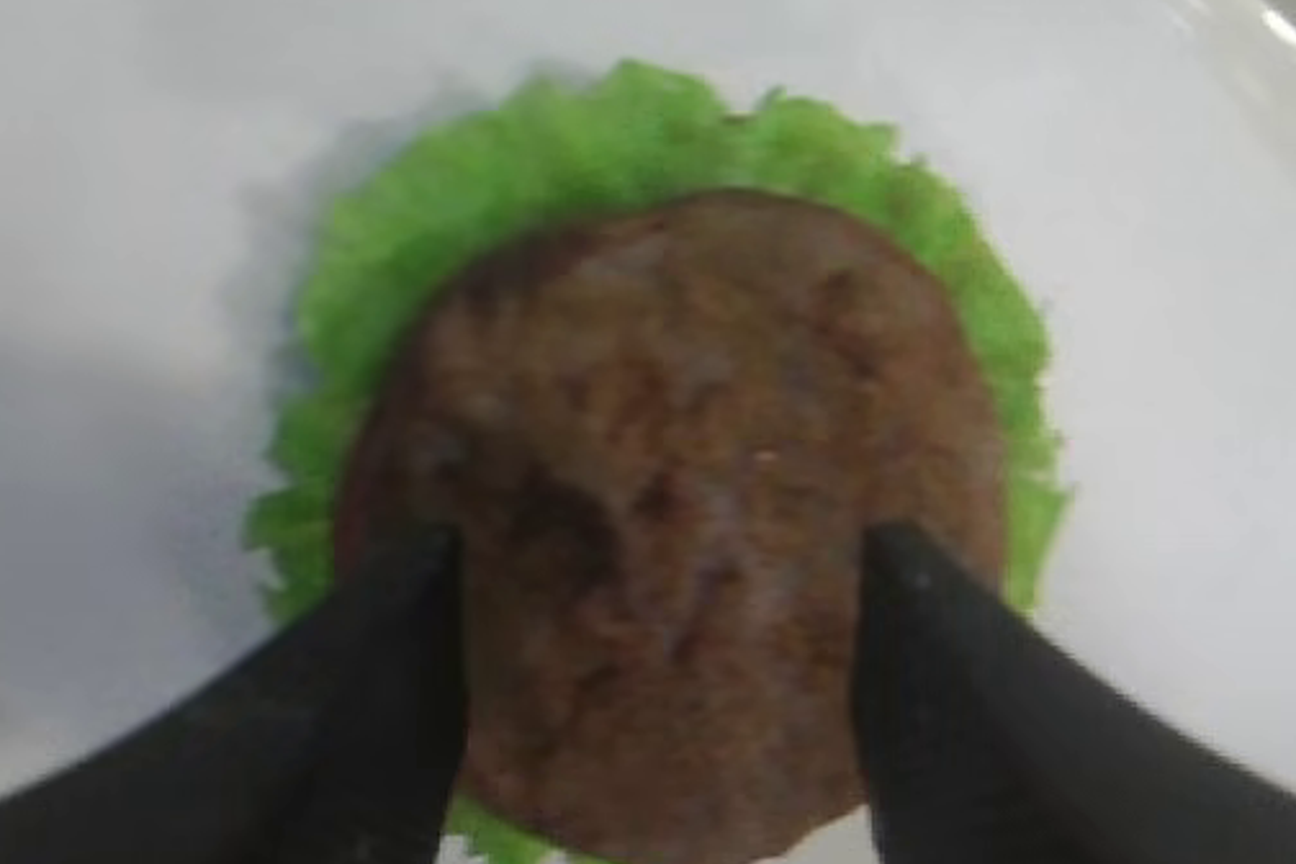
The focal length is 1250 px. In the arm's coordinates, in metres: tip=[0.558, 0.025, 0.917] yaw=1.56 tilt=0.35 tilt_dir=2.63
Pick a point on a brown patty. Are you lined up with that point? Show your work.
Brown patty: at (659, 410)
Where the gripper would land: (617, 542)
Gap right in the image ≈ 0.005 m
Gap up in the image ≈ 0.016 m
Image right, in the arm's axes = (cos(yaw), sin(yaw)) = (cos(1.56), sin(1.56)) = (0.011, 1.000)
Image up, in the arm's axes = (-sin(yaw), cos(yaw)) = (-1.000, 0.011)
Move = gap right * image right + gap up * image up = 0.005 * (0.011, 1.000) + 0.016 * (-1.000, 0.011) = (-0.016, 0.005) m
Goal = tip + move = (0.558, 0.025) + (-0.016, 0.005) = (0.542, 0.030) m
Distance to move = sqrt((-0.016)^2 + 0.005^2) = 0.017 m
Lined up (within 0.02 m)? 0.017 < 0.02, so yes
